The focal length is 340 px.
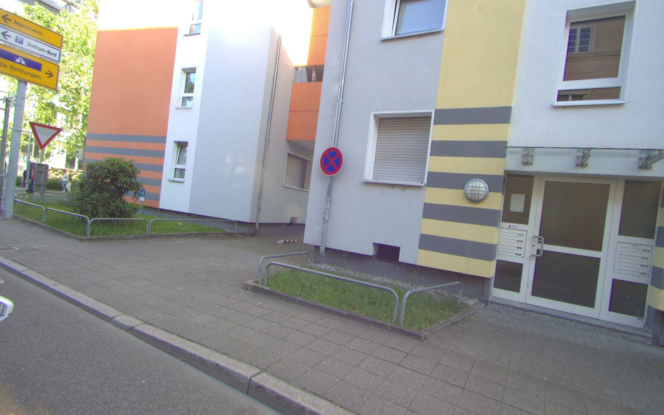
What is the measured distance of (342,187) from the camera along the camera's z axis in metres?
7.16

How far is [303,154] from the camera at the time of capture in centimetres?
1462

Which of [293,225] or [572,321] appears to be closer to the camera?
[572,321]

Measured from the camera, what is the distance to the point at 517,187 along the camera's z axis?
5.93 metres

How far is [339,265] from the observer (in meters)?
7.30

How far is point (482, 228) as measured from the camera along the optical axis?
581 centimetres

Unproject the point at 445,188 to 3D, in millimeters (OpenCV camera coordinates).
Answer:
(2013, -494, 6118)

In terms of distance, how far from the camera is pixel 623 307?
524 centimetres

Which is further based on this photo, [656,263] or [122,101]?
[122,101]

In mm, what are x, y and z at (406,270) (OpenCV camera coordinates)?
(1410, 996, 6591)

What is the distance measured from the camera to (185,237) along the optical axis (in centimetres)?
1003

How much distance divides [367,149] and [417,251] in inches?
86.7

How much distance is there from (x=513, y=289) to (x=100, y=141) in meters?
17.4

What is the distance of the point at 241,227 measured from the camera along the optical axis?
1222 cm

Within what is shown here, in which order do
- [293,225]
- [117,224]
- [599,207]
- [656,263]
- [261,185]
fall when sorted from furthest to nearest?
[293,225]
[261,185]
[117,224]
[599,207]
[656,263]

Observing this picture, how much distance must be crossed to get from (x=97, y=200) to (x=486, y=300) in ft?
31.9

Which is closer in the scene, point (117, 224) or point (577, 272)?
point (577, 272)

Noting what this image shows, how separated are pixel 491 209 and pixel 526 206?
2.13 ft

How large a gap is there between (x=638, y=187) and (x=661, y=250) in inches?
37.2

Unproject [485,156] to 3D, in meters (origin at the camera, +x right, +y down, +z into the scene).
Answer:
(2.59, -0.98, 5.80)

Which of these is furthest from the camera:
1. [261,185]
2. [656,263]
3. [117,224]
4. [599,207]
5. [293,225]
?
[293,225]

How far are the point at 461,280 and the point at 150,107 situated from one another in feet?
45.6

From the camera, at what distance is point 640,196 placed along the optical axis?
5149mm
